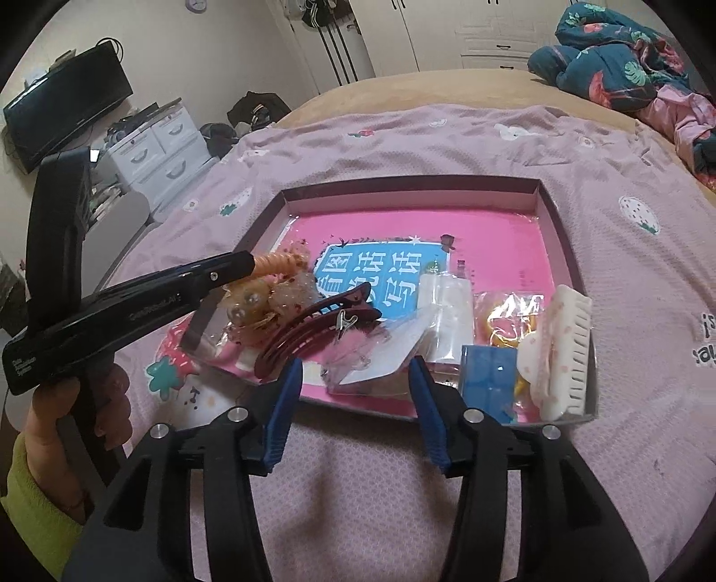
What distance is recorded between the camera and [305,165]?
415 millimetres

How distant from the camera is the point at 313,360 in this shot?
0.203m

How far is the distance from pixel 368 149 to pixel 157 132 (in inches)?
51.80

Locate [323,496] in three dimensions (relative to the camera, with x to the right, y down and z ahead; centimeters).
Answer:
(-1.9, 12.3, 13.4)

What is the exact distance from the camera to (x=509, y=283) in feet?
0.640

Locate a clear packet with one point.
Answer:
(384, 353)

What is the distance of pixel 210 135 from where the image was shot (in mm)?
1308

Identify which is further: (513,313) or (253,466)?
(513,313)

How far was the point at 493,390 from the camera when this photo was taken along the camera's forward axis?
12.1cm

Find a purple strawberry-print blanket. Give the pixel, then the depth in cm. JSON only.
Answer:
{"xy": [447, 143], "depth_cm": 33.9}

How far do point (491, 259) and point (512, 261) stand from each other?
0.065 ft

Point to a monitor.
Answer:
(62, 117)

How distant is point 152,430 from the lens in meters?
0.060

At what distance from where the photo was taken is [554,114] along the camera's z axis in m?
0.342

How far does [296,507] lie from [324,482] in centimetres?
2.6

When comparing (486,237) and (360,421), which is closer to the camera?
(360,421)

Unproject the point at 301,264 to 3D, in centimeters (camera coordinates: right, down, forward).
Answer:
(-4.4, -2.5, 22.5)

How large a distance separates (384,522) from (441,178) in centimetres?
29.4

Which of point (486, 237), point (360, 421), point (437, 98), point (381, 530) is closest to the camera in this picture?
point (381, 530)

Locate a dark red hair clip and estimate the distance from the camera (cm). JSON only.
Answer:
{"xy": [313, 326], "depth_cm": 20.0}

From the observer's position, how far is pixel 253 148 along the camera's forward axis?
61.8cm
